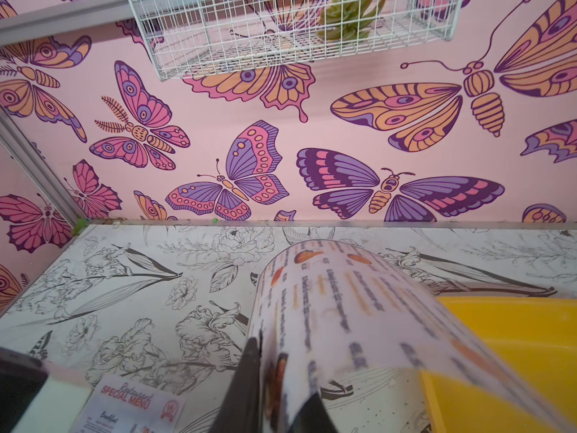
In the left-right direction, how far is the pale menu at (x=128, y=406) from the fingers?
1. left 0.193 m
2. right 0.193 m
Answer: 1.
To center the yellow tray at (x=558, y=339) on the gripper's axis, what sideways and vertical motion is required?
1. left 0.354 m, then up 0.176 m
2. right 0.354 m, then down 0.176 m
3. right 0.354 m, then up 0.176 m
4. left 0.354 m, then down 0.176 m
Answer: 2.
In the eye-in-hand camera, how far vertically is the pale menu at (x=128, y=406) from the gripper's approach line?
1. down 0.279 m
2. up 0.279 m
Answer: 1.
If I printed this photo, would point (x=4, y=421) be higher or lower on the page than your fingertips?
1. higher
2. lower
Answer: 2.
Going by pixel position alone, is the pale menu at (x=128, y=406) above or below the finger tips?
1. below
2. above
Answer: 1.
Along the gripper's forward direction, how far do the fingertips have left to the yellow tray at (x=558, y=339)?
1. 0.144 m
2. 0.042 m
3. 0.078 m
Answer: 1.
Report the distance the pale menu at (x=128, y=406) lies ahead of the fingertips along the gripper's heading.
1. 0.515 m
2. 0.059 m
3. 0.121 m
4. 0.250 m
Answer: 3.
